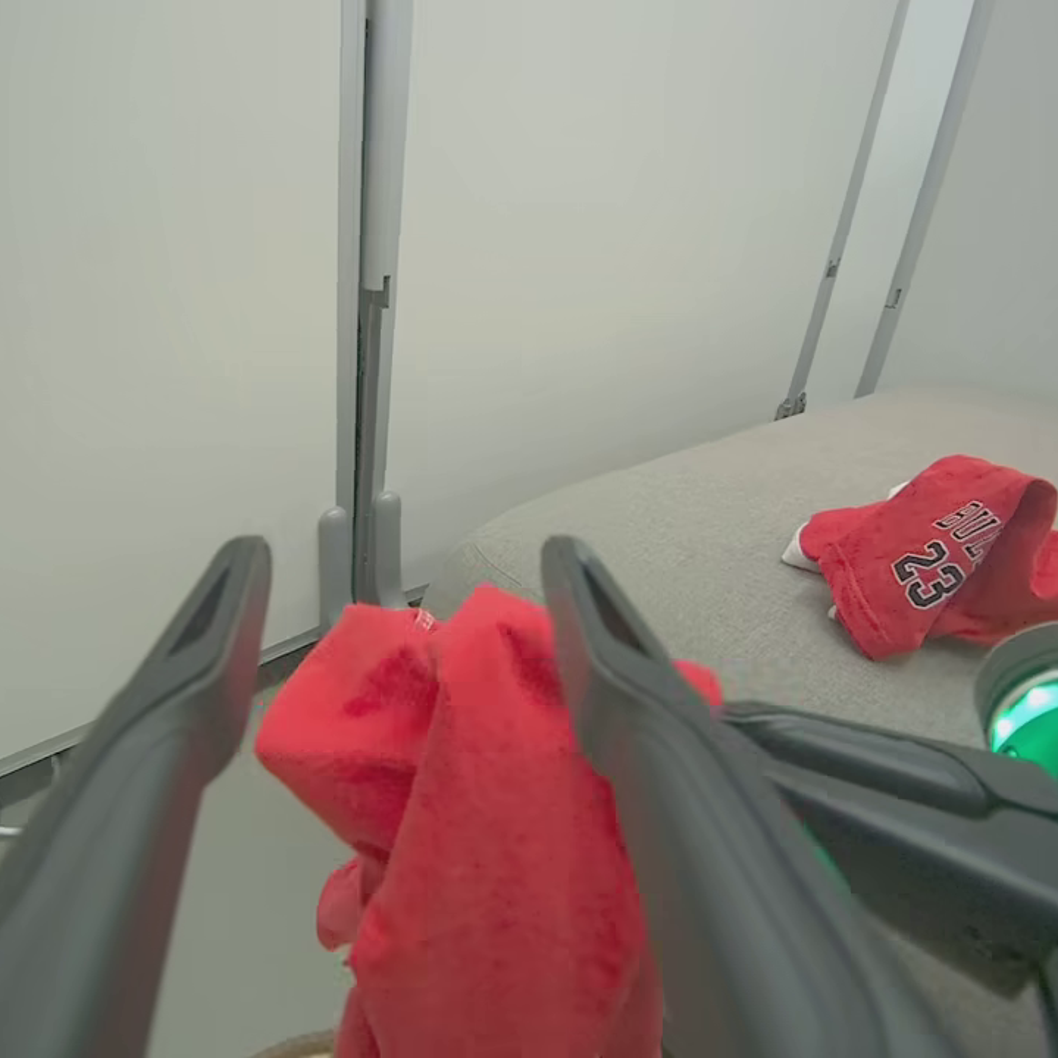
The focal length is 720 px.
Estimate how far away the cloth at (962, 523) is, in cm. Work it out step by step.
Actual span: about 11.4 cm
Endpoints: (953, 455), (978, 642)
Apparent span = sqrt((978 - 953)^2 + (642 - 455)^2) = 189 px
Depth = focal length * actual span / apparent span = 720 * 11.4 / 189 = 43.4 cm
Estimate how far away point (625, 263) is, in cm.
101.7
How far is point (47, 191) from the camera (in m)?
0.540
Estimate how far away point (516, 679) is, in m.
0.134
